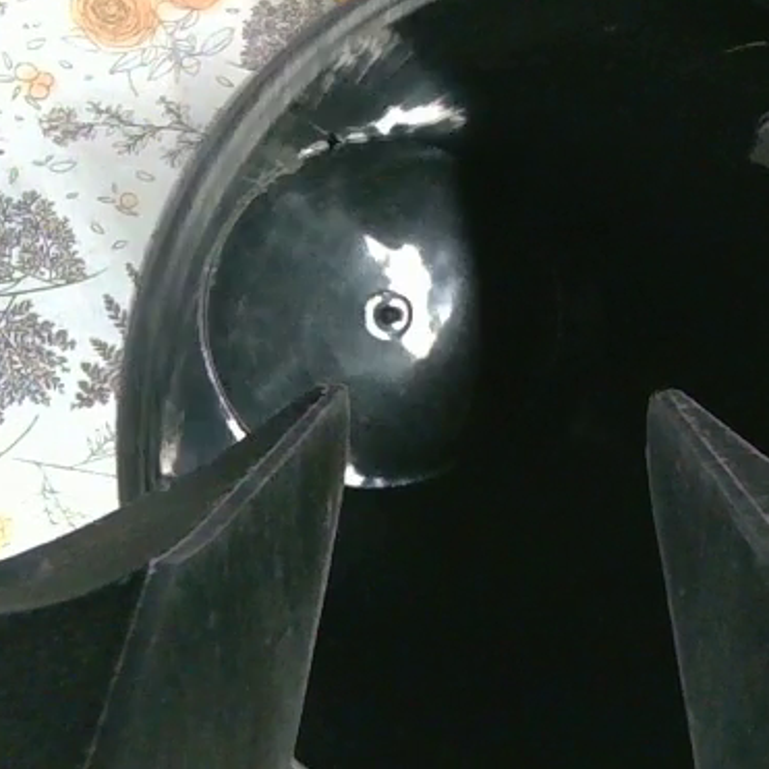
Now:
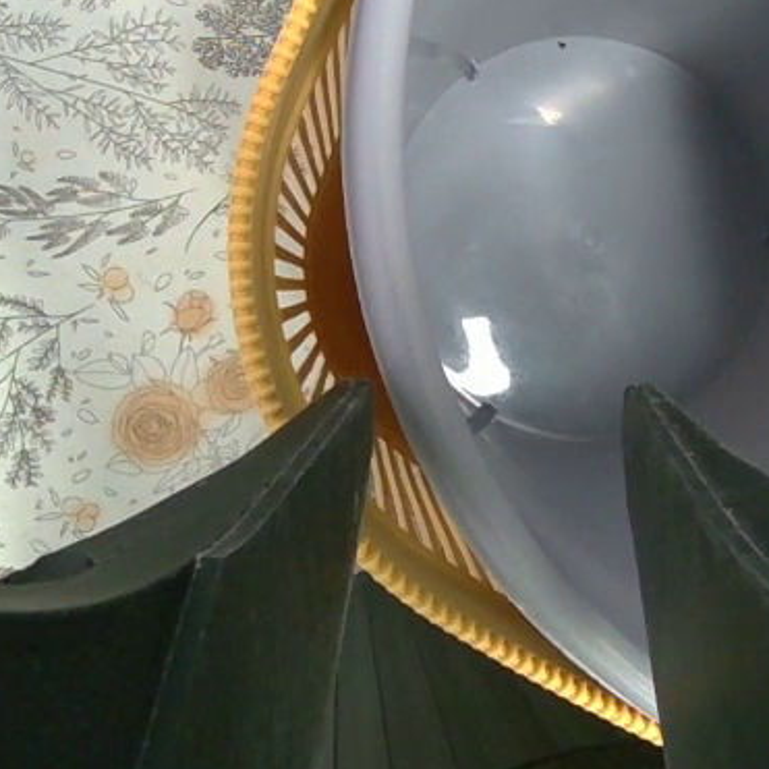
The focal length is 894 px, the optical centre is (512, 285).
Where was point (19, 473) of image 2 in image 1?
out of view
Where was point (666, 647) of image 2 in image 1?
on the gripper
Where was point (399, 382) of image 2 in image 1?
moved
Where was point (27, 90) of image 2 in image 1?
out of view
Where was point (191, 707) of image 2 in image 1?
on the gripper
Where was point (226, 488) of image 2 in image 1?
on the gripper
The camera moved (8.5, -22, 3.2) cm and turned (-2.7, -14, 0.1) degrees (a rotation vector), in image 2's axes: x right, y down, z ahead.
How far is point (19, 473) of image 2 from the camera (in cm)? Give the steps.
Match in image 1: out of view, so can't triangulate
Estimated depth ≈ 40.5 cm
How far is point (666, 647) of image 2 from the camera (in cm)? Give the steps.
Match in image 1: it moves with the camera, so can't triangulate
Estimated depth ≈ 10.9 cm
